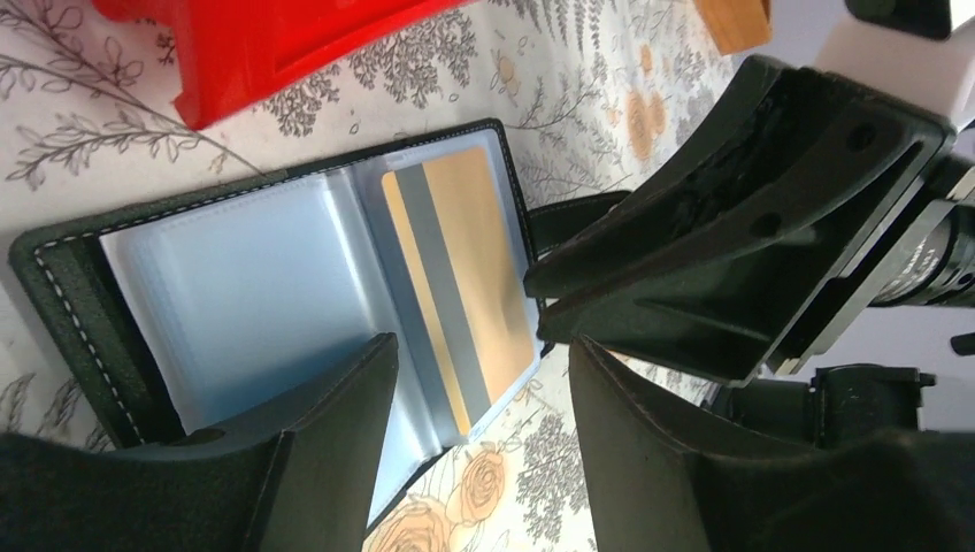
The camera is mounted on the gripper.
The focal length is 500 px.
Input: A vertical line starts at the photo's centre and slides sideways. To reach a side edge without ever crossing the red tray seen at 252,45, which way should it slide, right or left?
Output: Right.
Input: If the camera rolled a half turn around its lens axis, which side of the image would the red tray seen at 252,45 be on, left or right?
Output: Right.
